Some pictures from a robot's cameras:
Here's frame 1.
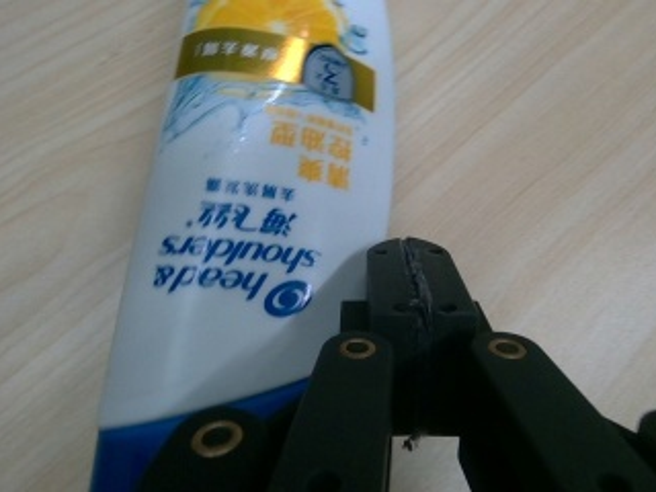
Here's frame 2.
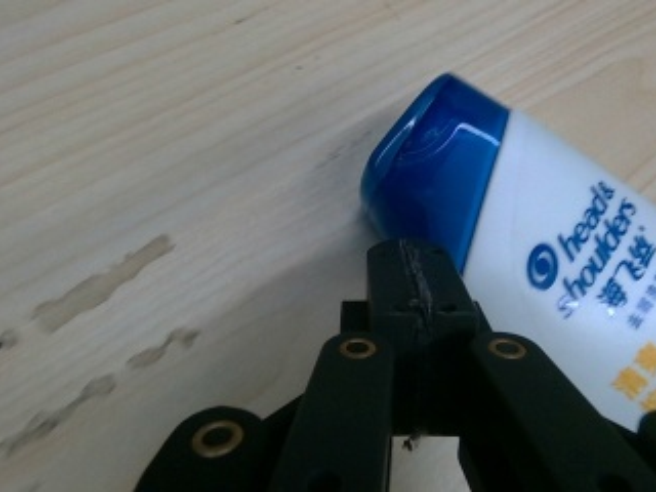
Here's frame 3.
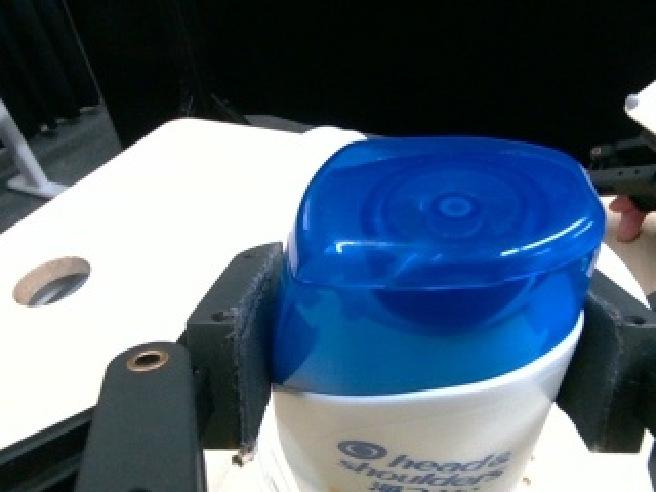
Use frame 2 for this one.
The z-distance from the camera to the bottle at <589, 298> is 10.8cm.
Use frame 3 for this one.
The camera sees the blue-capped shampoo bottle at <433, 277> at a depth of 6.1cm.
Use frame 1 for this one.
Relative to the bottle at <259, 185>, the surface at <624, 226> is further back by 2.8cm.
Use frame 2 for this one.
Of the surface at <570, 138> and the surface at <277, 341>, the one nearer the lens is the surface at <277, 341>.
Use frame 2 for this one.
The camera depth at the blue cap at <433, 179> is 10.7cm.
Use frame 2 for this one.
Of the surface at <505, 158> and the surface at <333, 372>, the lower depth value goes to the surface at <333, 372>.
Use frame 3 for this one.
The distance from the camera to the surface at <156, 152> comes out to 45.6cm.
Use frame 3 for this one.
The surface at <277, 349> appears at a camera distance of 8.0cm.
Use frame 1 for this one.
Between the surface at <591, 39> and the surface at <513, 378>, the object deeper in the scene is the surface at <591, 39>.
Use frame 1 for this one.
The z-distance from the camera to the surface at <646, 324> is 13.1cm.
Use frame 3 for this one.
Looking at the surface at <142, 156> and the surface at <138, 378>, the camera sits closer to the surface at <138, 378>.
